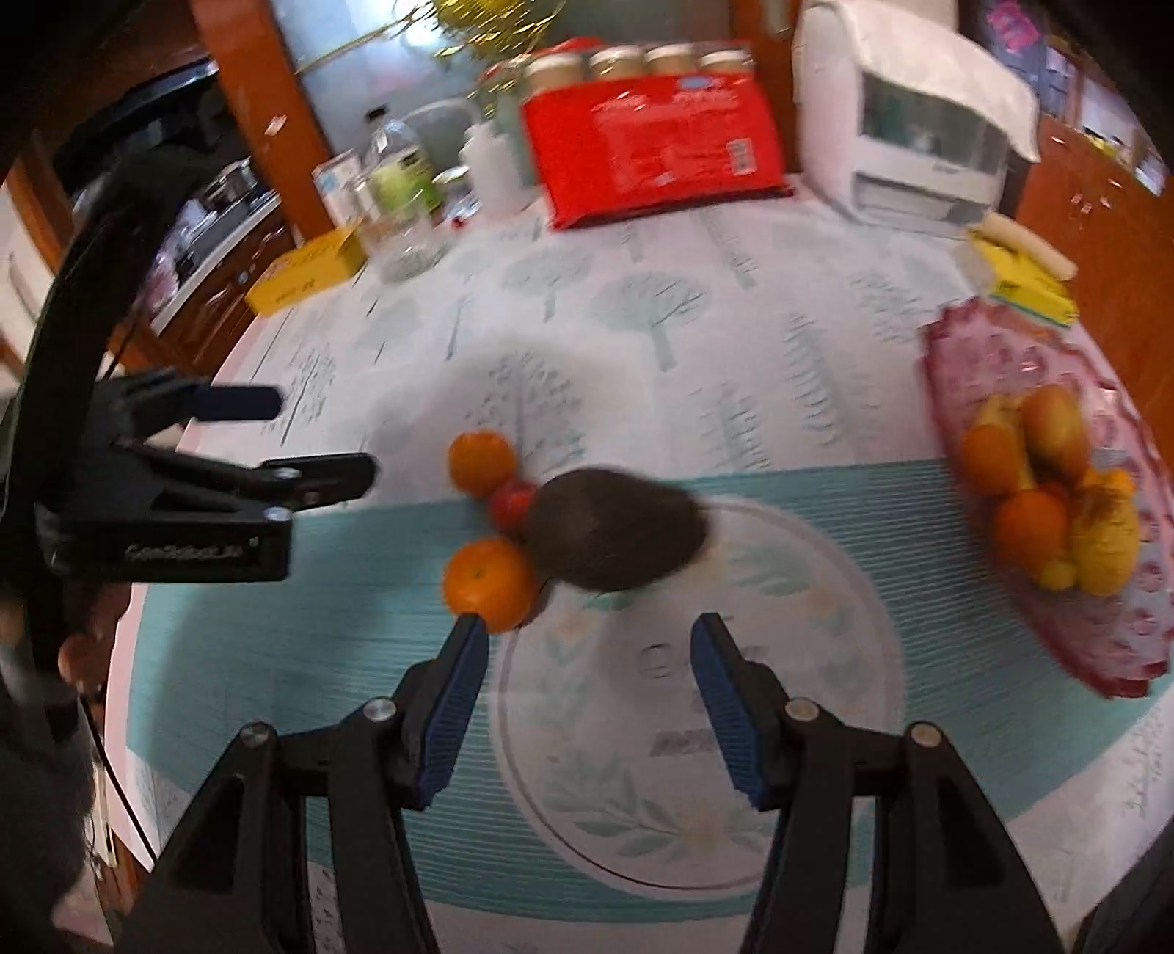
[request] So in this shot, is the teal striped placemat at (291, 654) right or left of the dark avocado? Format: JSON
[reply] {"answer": "left"}
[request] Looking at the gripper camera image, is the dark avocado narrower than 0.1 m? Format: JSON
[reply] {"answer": true}
